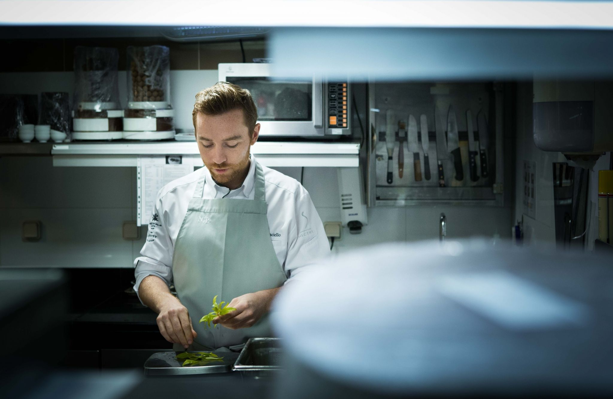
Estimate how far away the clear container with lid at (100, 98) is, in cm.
208.6
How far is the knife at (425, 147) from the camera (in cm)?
230.3
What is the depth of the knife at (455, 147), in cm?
229.3
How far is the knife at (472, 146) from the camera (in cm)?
229.9
